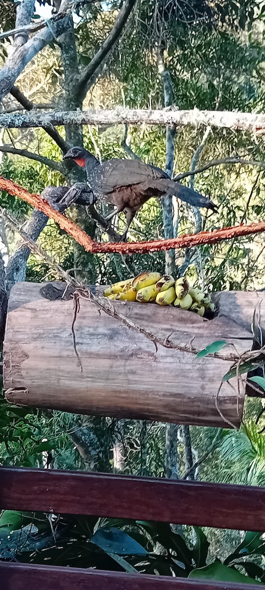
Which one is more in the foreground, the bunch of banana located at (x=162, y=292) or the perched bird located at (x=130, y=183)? bunch of banana
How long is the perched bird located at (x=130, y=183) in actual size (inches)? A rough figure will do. 25
